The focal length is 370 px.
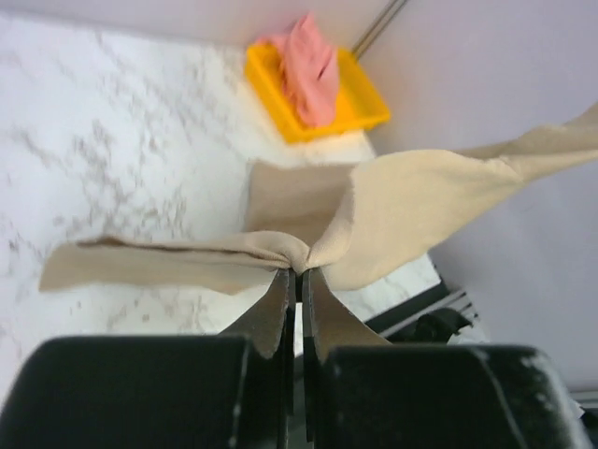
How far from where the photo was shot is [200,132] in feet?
2.35

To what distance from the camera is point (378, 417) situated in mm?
30

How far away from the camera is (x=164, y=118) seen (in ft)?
2.25

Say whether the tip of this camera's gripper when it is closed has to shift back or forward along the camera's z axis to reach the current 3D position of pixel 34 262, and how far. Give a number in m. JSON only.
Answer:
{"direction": "forward", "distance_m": 0.328}

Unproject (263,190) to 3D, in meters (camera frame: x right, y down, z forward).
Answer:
(-0.078, -0.068, 0.696)

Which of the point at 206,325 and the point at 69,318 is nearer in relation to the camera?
the point at 69,318

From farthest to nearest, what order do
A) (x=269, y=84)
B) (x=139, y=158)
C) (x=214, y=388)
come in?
(x=269, y=84) > (x=139, y=158) > (x=214, y=388)

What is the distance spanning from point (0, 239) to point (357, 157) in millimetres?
748

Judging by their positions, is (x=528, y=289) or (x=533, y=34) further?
(x=528, y=289)

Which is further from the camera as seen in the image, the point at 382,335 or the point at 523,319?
the point at 523,319

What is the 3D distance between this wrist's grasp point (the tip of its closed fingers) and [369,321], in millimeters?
631

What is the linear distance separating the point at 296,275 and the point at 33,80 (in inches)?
26.54

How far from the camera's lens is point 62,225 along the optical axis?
0.51 m

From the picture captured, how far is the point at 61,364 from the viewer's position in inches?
1.29

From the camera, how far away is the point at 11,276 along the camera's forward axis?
18.05 inches

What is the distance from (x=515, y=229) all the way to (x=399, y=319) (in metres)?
0.34

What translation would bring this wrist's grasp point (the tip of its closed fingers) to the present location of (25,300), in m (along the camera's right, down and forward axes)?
(-0.349, 0.075, 0.306)

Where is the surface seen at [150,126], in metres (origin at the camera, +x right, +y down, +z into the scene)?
(-0.279, -0.181, 0.663)

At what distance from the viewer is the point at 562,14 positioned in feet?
2.29

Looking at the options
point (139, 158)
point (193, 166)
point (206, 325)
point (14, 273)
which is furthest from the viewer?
point (193, 166)

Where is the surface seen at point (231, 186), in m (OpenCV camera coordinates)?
(-0.139, -0.076, 0.701)

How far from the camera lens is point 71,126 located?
583 millimetres

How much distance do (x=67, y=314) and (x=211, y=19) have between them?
65.2cm

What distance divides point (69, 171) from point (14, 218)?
0.10m

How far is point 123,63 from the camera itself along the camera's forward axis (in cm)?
69.2

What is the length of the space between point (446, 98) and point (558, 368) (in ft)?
2.23

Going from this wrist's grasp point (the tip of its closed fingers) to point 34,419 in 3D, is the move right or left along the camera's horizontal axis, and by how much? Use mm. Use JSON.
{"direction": "left", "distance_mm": 21}
